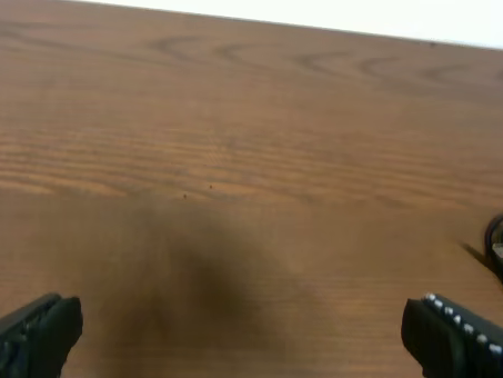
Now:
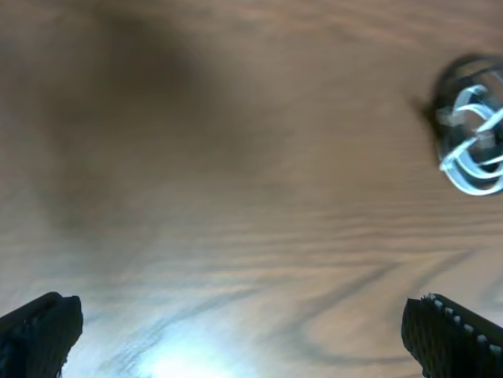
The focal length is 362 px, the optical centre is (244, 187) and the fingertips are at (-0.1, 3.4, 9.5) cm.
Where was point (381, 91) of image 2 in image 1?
[434, 240]
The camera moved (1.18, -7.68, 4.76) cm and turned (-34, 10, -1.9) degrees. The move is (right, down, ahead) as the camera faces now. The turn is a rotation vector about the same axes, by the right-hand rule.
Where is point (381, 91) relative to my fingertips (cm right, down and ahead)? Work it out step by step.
Same point in image 1: (434, 240)
Lens distortion: small
With the camera's turn undone = (434, 240) rotated by (34, -10, 1.9) degrees = (373, 23)
Parallax in y = 23 - 91 = -68 px
Pixels from centre = 23 - 187 = -164 px
Depth = (focal length · move down - pixels from centre · move ahead) / parallax = (362 · (-7.68) - (-164) · 4.76) / (-68) = (-2780.16 - (-780.64)) / (-68) = -1999.52 / (-68) = 29.4 cm
Right of the camera = (x - centre x) · depth / focal length = (381 - 244) · 29.4 / 362 = 11.1 cm
Down from the camera = (y - centre y) · depth / focal length = (91 - 187) · 29.4 / 362 = -7.8 cm
From the fingertips = (right, down, depth) - fingertips = (11.1, -7.8, 29.4) - (-0.1, 3.4, 9.5) = (11.2, -11.2, 19.9) cm
Between the fingers? no
